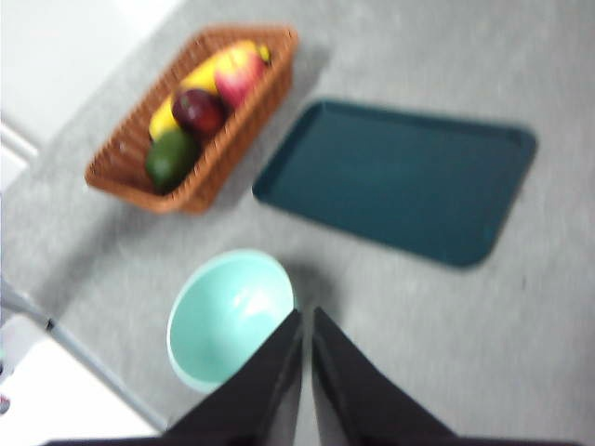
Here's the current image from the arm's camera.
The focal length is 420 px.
Considering the avocado and the dark tray located at (422, 185), the object closer to the gripper's fingertips is the dark tray.
Taking the dark tray located at (422, 185) as reference, the teal bowl located at (236, 297) appears on the left side in the photo.
In image terms, the vertical direction the teal bowl located at (236, 297) must move to reach the avocado is up.
